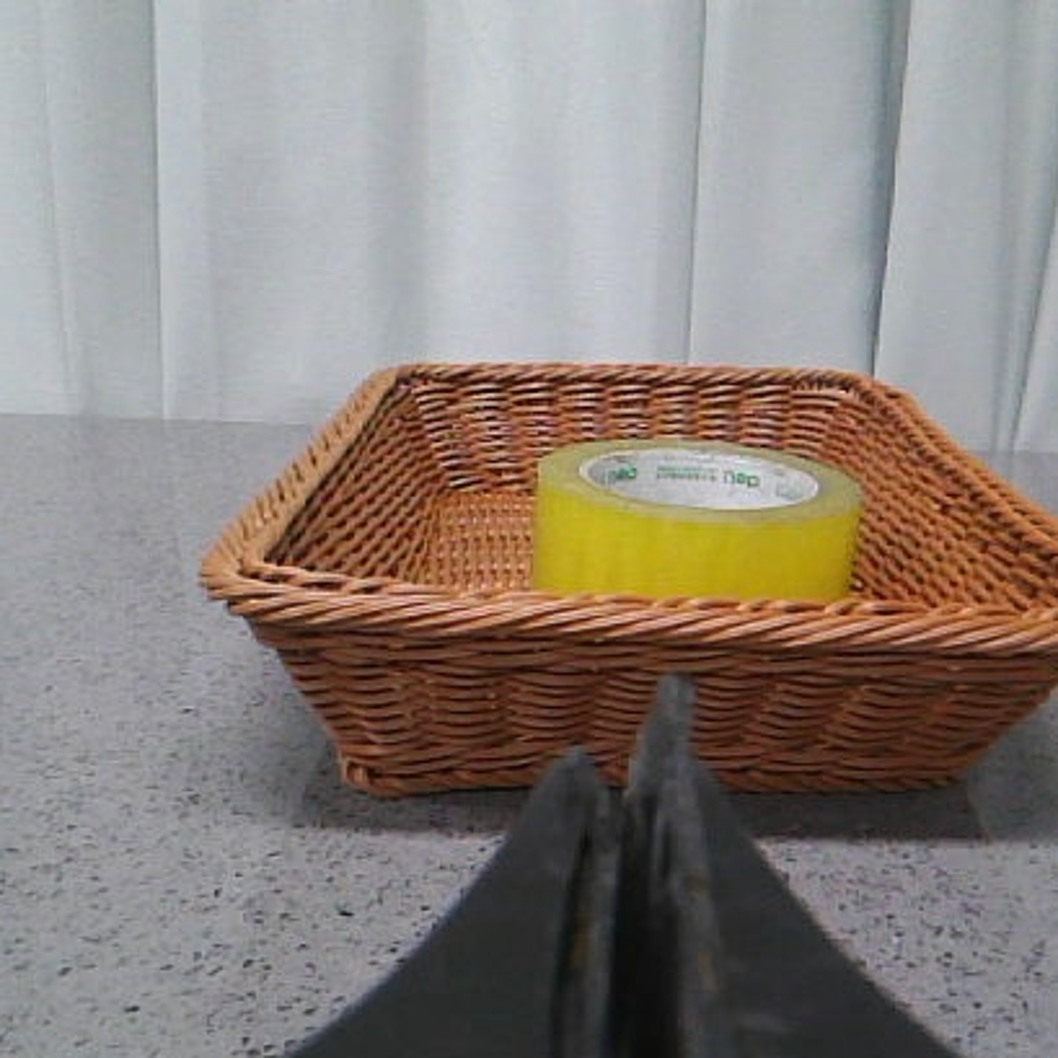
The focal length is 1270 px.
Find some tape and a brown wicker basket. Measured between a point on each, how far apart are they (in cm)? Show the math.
Tape: at (663, 518), depth ≈ 38.2 cm
Brown wicker basket: at (862, 697), depth ≈ 31.9 cm
Difference in the image plane ≈ 6.8 cm
Depth difference = 38.2 - 31.9 = 6.3 cm
Total distance = √(difference in the image plane² + depth difference²) = √(6.8² + 6.3²) = 9.3 cm
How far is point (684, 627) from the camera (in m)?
0.300
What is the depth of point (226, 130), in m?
0.725
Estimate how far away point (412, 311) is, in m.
0.768
